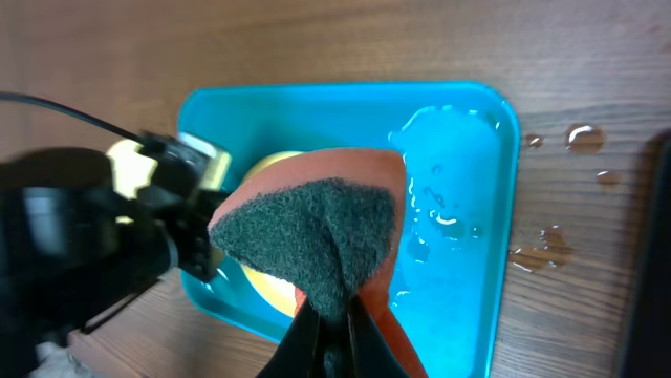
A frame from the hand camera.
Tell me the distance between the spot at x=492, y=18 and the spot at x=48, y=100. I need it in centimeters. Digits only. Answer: 81
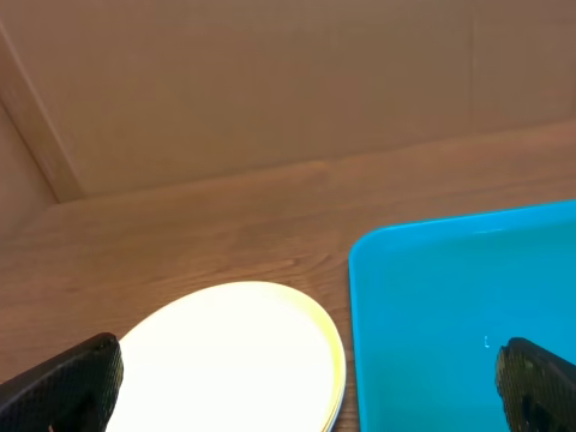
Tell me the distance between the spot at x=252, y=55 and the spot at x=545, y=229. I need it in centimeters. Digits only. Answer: 44
